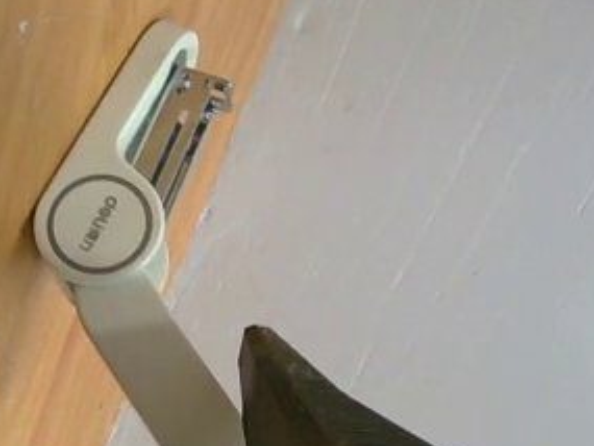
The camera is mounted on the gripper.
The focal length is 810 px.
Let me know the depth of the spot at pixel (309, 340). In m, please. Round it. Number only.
0.34

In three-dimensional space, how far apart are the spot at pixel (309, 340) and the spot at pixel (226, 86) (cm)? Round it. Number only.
18

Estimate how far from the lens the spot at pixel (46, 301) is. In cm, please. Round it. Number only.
19

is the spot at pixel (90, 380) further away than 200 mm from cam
Yep.

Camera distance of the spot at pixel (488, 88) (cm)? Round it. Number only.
31

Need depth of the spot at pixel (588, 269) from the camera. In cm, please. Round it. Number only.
32

